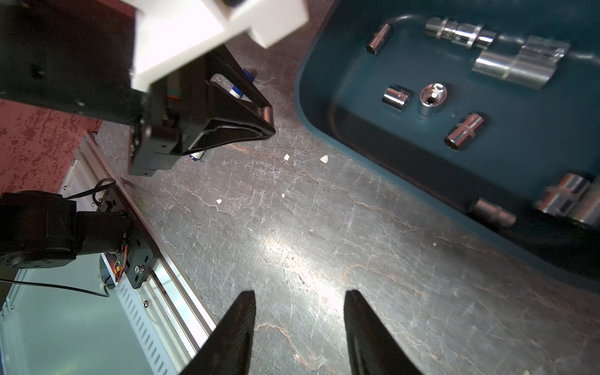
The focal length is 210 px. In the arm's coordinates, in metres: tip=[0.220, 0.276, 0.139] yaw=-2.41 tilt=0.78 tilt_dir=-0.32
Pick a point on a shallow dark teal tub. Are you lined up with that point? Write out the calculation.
Shallow dark teal tub: at (538, 141)
Going straight down, the gripper lands at: (354, 264)
Offset right in the image ≈ 0.144 m
Offset up in the image ≈ 0.095 m
Image right, in the arm's axes = (cos(yaw), sin(yaw)) = (cos(-2.41), sin(-2.41)) = (-0.744, -0.668)
Image up, in the arm's axes = (-sin(yaw), cos(yaw)) = (0.668, -0.744)
Move = offset right · image right + offset up · image up = 0.144 · (-0.744, -0.668) + 0.095 · (0.668, -0.744) = (-0.044, -0.167) m
Target = tip + move = (0.220, 0.276) + (-0.044, -0.167) = (0.176, 0.109) m
Length of the move = √((-0.044)² + (-0.167)²) = 0.173 m
Lined up (within 0.02 m)? 0.173 ≥ 0.02, so no
